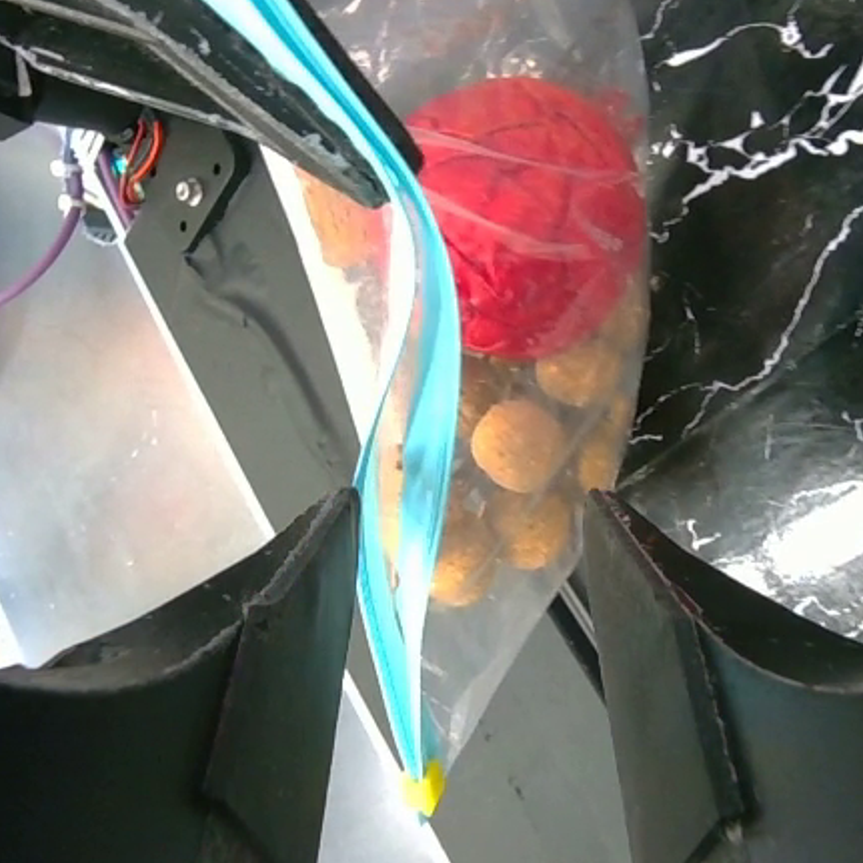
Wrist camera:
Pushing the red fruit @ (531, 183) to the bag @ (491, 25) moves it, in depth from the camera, farther
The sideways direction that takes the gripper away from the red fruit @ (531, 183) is left.
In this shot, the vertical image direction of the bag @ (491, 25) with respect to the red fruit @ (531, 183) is up.
